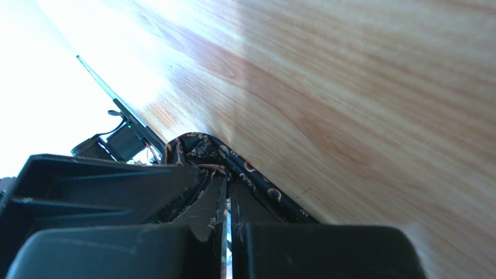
Quick sanity check: is the patterned fabric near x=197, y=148 closer than 50 mm to the end effector tips? Yes or no? yes
